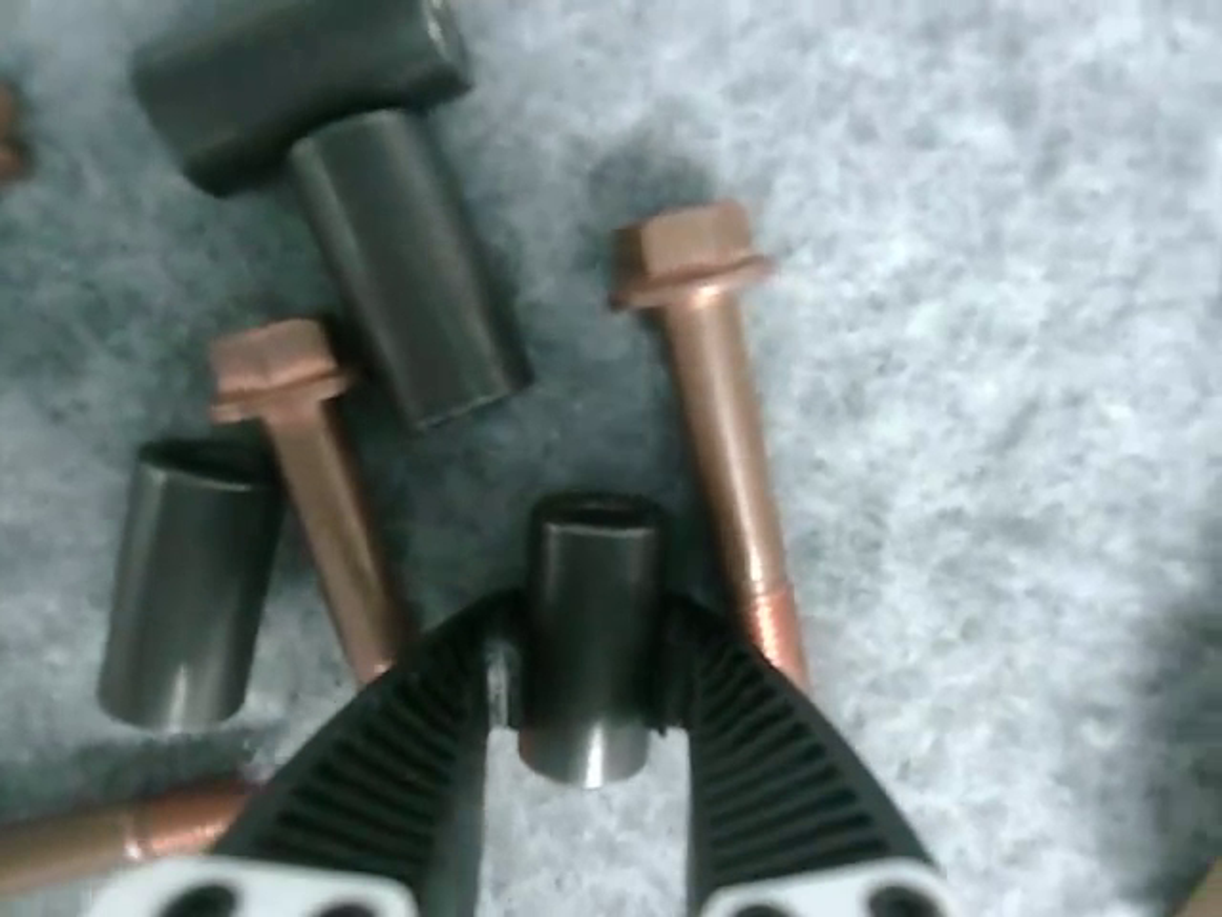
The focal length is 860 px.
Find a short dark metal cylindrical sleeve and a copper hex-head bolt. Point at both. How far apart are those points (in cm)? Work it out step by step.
Short dark metal cylindrical sleeve: at (205, 505), depth ≈ 10.3 cm
Copper hex-head bolt: at (684, 258), depth ≈ 9.5 cm
Gap in the image plane ≈ 6.3 cm
Depth gap = 10.3 - 9.5 = 0.8 cm
Total distance = √(gap in the image plane² + depth gap²) = √(6.3² + 0.8²) = 6.4 cm
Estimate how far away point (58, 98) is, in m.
0.105
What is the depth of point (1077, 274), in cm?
10.8
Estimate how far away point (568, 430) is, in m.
0.114
